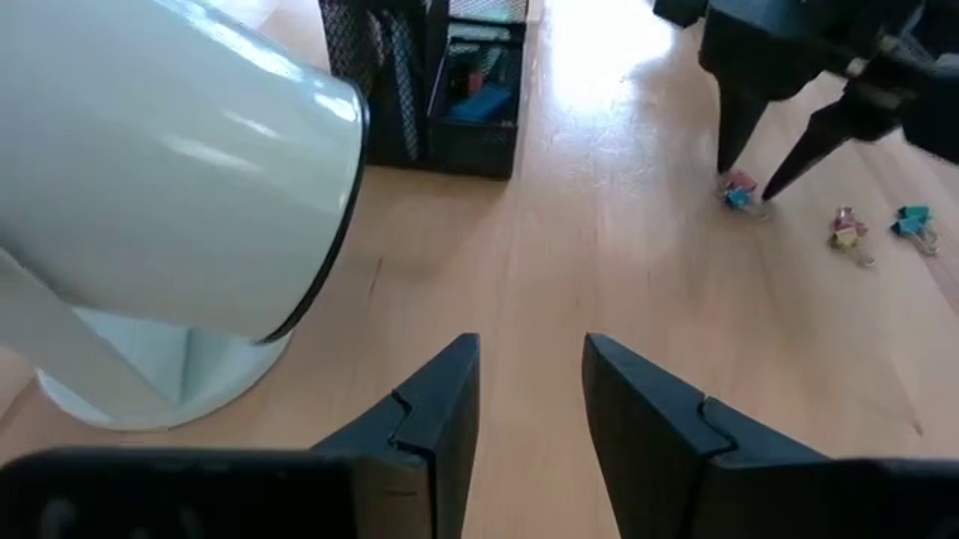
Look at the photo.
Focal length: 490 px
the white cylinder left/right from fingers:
0.089 m left.
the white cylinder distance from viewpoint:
0.126 m.
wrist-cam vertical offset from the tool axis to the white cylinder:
0.046 m up.
